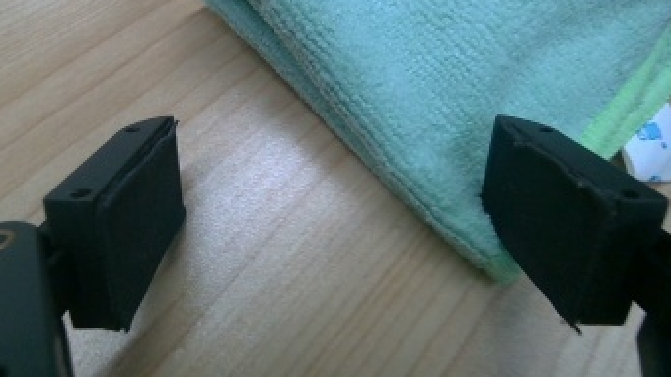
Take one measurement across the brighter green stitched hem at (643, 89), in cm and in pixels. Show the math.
True span ≈ 1.0 cm
Endpoints: (631, 80), (662, 105)
Span in the image = √((662 - 631)² + (105 - 80)²) = 40 px
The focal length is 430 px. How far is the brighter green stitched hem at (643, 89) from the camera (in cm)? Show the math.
Distance from the camera = focal length × true span / span in the image = 430 × 1.0 / 40 = 10.8 cm
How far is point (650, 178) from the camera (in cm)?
10.3
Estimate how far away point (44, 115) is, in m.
0.11
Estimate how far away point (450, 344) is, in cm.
9.5
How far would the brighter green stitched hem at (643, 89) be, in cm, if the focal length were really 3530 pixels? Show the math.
Distance from the camera = focal length × true span / span in the image = 3530 × 1.0 / 40 = 88.2 cm
